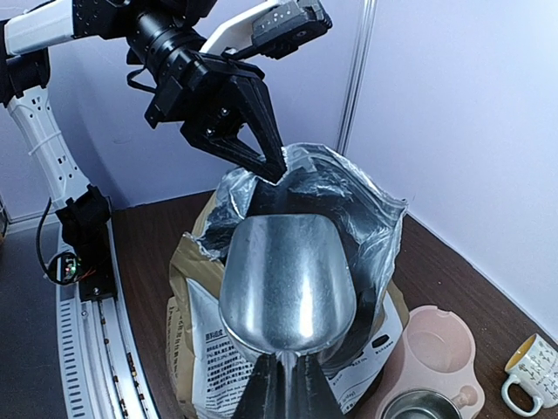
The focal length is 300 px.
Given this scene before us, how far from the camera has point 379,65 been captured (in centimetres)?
76.5

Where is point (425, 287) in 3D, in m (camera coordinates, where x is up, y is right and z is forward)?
(-0.164, 0.292, 0.543)

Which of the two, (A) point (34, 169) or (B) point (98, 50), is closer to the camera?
(B) point (98, 50)

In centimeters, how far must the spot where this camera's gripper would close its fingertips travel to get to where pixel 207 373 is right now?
12.4

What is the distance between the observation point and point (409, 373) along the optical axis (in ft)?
1.10

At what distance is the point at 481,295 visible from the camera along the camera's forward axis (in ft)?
1.74

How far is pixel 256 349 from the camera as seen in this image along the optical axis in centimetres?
9.5

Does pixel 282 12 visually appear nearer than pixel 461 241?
Yes

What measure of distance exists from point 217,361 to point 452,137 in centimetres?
69.8

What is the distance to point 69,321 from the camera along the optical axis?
368mm

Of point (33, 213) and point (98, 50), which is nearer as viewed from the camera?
point (98, 50)

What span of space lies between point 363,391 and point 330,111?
0.80 m

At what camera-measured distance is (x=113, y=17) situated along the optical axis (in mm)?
194

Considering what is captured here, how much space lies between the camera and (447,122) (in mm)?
632

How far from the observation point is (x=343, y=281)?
0.383 feet

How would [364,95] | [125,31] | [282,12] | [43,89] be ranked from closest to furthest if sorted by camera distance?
[282,12] < [125,31] < [43,89] < [364,95]

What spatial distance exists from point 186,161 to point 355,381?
637mm

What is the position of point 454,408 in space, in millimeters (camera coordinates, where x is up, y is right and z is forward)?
(-268, 229, 286)

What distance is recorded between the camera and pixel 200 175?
0.76m

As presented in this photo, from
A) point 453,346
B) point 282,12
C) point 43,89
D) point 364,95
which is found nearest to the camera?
point 282,12

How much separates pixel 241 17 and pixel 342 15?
69.8cm

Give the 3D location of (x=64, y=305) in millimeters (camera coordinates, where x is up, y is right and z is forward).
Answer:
(-166, -372, 390)

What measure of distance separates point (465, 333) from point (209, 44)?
1.726 ft

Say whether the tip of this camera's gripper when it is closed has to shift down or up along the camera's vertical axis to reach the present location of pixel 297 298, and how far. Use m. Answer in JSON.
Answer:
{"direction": "up", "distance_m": 0.020}

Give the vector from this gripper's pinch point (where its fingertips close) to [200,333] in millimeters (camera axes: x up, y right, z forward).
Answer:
(-30, -58, 89)

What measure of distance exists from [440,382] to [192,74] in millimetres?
458

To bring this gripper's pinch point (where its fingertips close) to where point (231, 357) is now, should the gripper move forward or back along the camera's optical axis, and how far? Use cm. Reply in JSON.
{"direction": "forward", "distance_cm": 10.4}
